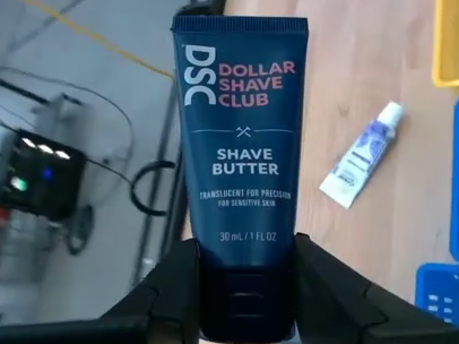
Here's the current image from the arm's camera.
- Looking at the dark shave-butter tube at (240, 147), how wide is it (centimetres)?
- roughly 3.2 centimetres
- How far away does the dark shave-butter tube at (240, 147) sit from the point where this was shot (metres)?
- I'd estimate 0.105 metres.
